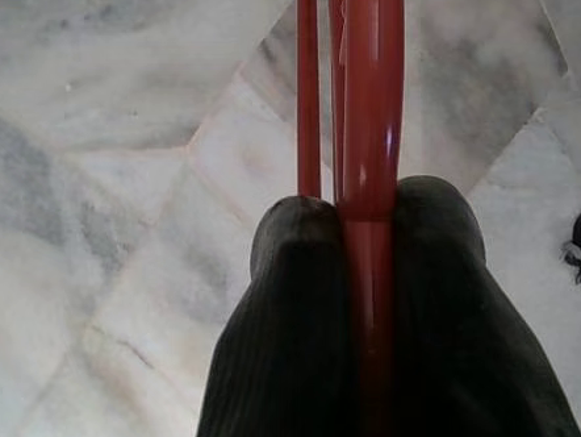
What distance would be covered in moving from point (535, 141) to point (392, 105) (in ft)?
1.951

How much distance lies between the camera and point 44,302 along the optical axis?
2.297ft

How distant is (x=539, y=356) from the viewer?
0.206ft

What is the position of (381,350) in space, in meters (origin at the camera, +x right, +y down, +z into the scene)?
(0.012, 0.018, 0.072)

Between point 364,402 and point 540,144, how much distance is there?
60.9 cm

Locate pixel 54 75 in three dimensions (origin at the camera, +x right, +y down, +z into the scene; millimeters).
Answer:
(-290, -176, 666)

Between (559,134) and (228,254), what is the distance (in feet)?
1.363

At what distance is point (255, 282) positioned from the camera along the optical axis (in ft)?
0.239

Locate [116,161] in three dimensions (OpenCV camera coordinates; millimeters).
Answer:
(-213, -71, 667)

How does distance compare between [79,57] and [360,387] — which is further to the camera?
[79,57]

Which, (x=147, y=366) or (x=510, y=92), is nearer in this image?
(x=510, y=92)

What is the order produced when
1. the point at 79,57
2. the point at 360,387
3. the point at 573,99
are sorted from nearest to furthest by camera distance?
the point at 360,387
the point at 573,99
the point at 79,57

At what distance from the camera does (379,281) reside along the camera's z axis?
0.244ft

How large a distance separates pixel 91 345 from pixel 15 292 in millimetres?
118

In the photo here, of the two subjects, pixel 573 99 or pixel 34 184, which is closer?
pixel 573 99

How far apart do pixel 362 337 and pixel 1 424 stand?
0.796 metres

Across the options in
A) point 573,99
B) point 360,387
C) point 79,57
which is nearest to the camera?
point 360,387

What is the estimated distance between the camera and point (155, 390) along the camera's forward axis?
695mm

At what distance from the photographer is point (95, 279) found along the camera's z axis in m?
0.688

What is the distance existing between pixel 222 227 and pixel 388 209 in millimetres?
589

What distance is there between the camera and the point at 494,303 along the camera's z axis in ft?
0.213

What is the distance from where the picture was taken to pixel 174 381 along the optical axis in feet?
2.265

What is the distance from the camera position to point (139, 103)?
65.6 cm
